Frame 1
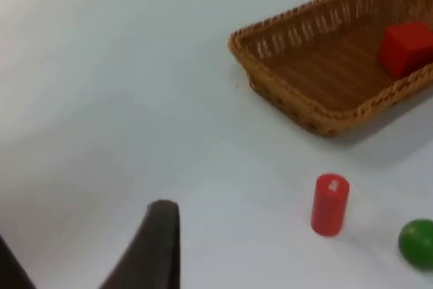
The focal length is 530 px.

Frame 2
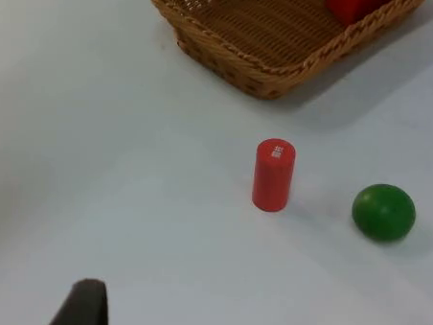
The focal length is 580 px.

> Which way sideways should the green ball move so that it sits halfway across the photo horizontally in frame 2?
left
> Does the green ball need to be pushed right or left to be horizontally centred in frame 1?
left
